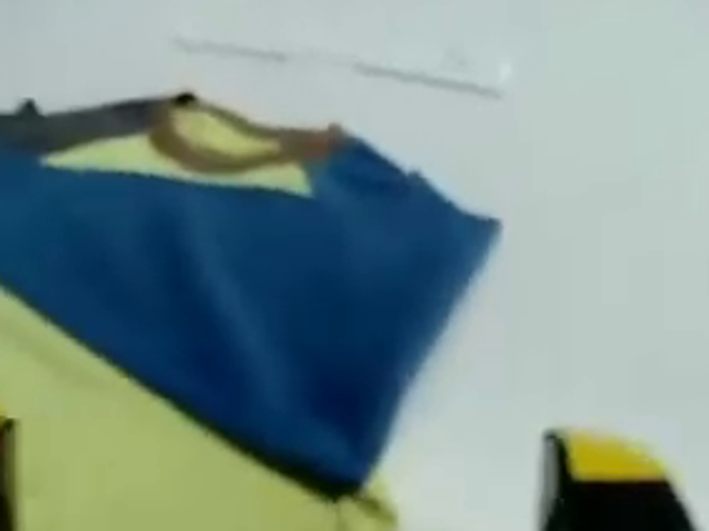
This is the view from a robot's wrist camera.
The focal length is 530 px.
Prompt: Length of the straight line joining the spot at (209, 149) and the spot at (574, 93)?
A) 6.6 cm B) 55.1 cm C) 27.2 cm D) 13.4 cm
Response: C)

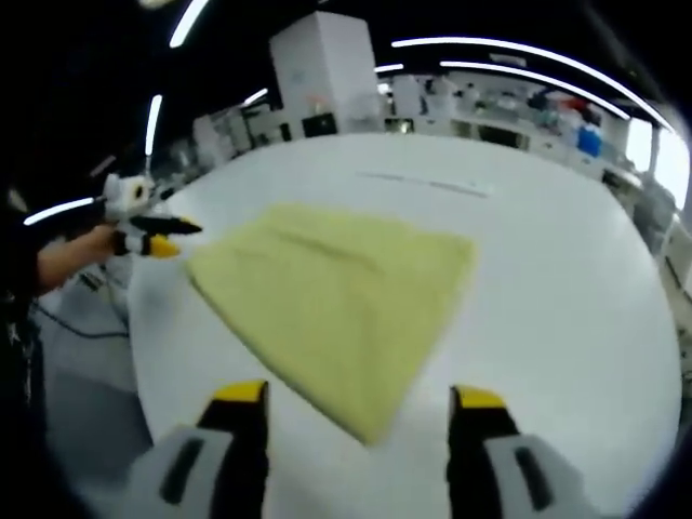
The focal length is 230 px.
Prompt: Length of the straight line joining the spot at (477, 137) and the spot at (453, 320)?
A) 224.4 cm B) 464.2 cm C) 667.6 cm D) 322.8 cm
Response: D)

